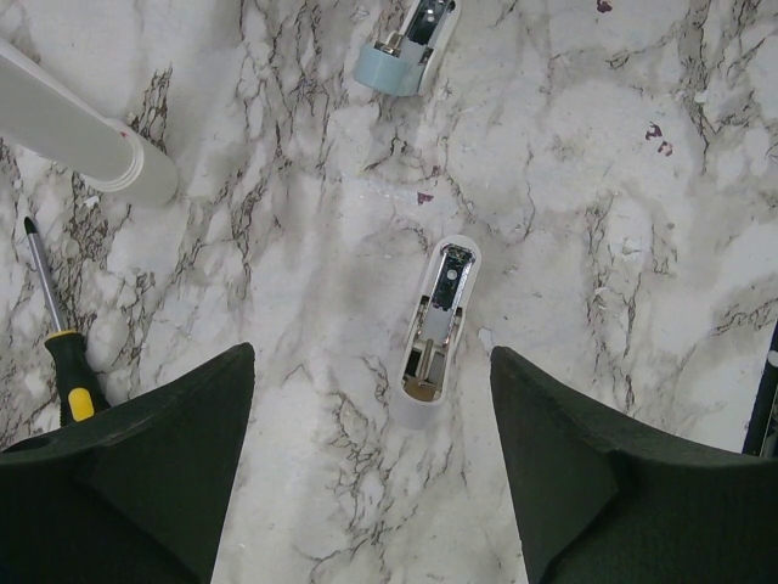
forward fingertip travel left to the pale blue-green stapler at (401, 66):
132 mm
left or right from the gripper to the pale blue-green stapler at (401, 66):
Right
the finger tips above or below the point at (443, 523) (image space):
Above
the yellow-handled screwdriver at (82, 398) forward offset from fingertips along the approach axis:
42 mm
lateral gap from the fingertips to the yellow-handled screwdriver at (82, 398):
Left 163 mm
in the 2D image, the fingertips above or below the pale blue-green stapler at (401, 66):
Below
